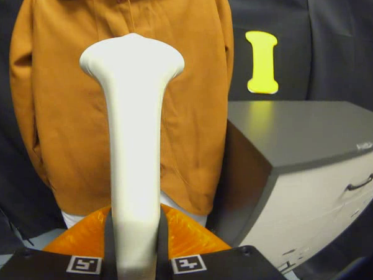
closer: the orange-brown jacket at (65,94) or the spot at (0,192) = orange-brown jacket at (65,94)
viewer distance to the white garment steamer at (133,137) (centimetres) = 11.8
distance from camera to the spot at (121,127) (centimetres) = 11.8
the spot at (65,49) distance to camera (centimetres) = 26.6
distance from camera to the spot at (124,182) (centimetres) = 11.5
